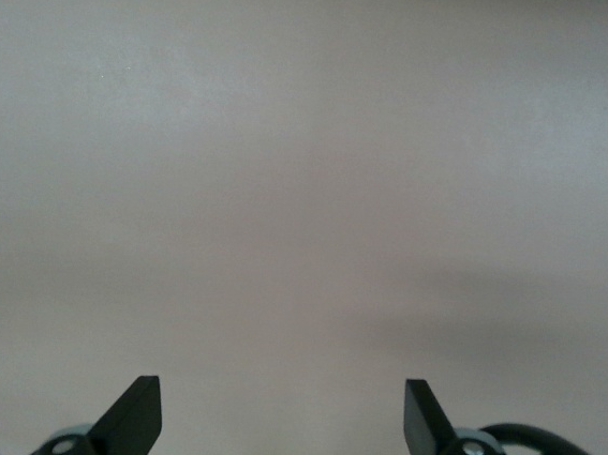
> What's the depth to point column 444, row 254? Measure in m.
0.582 m.
> Distance of point column 444, row 254 relative to point column 486, row 18? Measure in m.
0.315 m.
> Based on this photo, what's the distance between point column 255, row 28 and point column 489, row 274? Measure in m.
0.466 m.
> What's the range from the camera to point column 255, row 28? Measure in m.
0.550 m.
